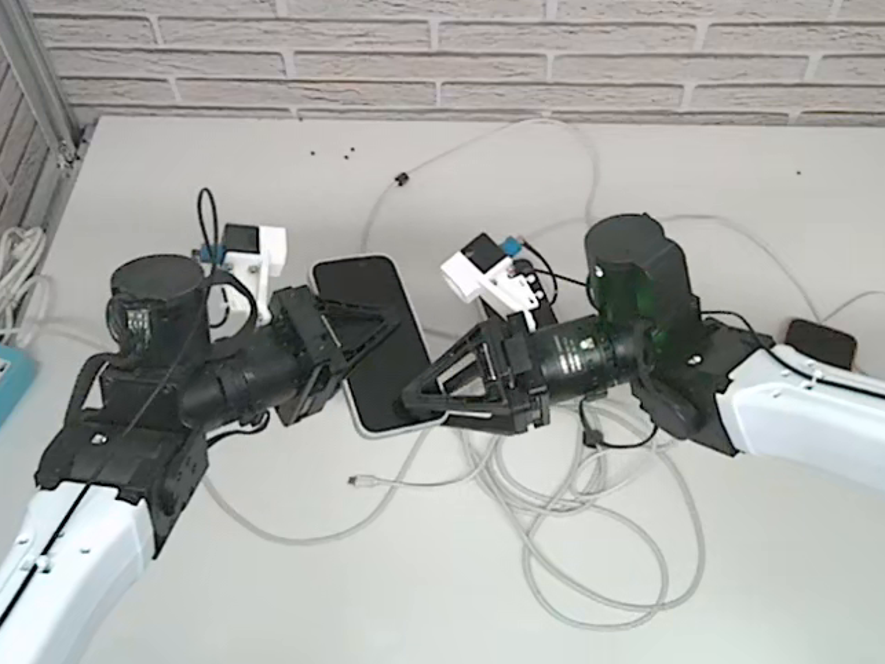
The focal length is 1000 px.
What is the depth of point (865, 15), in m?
1.124
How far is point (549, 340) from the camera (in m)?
0.728
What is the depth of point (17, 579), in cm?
50.2
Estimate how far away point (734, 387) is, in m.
0.643
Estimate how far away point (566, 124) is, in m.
1.227
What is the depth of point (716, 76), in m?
1.194
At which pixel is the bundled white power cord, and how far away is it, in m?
(7, 307), 1.087 m
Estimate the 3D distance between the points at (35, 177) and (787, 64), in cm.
91.5
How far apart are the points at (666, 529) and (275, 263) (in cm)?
44.0
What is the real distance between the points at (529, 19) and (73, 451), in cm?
71.7
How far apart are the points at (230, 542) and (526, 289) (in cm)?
38.0
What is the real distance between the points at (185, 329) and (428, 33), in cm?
61.1
